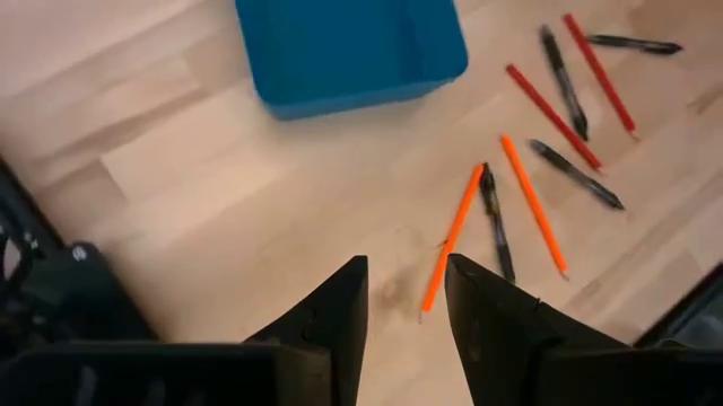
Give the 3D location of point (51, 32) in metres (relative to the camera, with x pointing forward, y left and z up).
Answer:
(0.310, 0.269, 0.149)

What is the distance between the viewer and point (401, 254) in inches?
14.39

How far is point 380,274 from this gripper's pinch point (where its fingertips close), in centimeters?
25.4

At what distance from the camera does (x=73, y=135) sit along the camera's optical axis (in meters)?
0.309

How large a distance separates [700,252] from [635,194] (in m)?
0.119

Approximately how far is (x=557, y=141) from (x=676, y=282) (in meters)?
0.230

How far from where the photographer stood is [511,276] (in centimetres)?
38.5

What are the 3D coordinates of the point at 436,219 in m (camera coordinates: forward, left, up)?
(0.375, -0.074, -0.014)

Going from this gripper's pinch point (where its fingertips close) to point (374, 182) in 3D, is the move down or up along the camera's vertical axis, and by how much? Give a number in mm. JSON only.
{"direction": "up", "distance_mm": 43}

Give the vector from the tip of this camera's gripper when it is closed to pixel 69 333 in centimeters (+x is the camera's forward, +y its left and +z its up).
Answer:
(13.5, 21.0, -6.7)

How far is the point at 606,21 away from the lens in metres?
0.436

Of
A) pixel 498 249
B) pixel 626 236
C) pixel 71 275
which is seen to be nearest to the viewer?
pixel 71 275

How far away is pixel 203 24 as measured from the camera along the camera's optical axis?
13.30 inches

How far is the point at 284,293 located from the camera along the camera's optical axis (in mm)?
339

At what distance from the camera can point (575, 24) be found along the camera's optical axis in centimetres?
42.5

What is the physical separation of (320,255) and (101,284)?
0.178 metres

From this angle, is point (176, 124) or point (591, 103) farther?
point (591, 103)

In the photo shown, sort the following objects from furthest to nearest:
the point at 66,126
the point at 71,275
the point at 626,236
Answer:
the point at 626,236 > the point at 66,126 > the point at 71,275

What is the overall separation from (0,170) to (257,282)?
0.218 m

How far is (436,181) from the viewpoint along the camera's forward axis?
37.8cm

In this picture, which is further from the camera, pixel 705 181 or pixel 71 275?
pixel 705 181

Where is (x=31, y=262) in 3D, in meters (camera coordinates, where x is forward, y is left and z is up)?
(0.278, 0.257, -0.043)

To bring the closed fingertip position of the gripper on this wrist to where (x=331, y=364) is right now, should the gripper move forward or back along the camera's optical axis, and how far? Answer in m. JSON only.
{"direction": "back", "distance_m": 0.042}

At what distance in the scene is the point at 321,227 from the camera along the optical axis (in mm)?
350

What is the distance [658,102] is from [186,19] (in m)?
0.547

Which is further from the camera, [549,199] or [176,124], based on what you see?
[549,199]

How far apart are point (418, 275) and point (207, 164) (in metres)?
0.228
